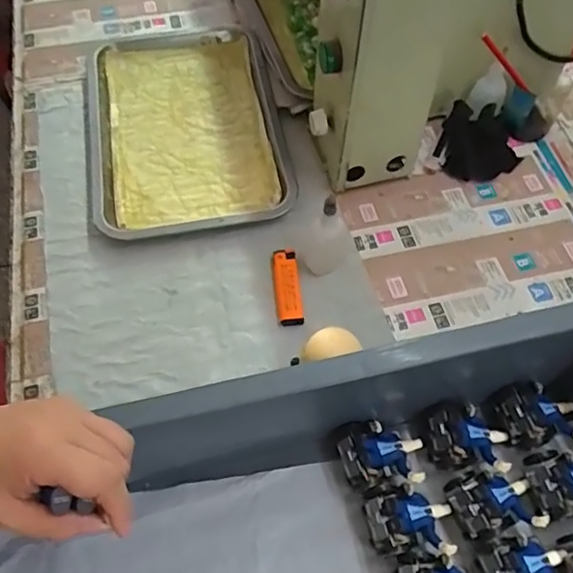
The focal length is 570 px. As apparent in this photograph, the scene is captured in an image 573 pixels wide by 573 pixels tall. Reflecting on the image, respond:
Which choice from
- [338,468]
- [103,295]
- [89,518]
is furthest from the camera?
[103,295]

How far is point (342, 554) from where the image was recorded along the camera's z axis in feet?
1.421

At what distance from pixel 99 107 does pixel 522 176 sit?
0.491 m

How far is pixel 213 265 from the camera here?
0.572 meters

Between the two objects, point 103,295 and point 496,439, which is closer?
point 496,439

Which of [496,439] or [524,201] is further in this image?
[524,201]

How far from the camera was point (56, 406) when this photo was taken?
334 mm

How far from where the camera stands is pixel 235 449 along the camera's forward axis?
1.532 feet

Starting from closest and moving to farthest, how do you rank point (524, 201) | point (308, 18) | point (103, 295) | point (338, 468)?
point (338, 468), point (103, 295), point (524, 201), point (308, 18)

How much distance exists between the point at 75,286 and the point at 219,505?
25.2cm

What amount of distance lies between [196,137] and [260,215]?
143 mm

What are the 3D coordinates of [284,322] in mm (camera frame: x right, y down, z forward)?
(-2, 34, 538)

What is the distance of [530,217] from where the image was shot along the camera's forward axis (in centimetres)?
60.6

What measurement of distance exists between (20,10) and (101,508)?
0.734 meters

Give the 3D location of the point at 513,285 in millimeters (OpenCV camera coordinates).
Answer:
(224, -1, 563)

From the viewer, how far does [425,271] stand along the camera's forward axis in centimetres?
57.2

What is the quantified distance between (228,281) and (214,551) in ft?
0.803

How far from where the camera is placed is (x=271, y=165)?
0.616 m

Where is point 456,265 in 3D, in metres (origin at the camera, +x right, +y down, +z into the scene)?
(0.171, -0.021, 0.574)

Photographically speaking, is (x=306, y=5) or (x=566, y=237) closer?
(x=566, y=237)

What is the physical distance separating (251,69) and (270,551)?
54.0cm

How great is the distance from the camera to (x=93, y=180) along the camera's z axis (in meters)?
0.624

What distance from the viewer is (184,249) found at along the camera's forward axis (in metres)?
0.583
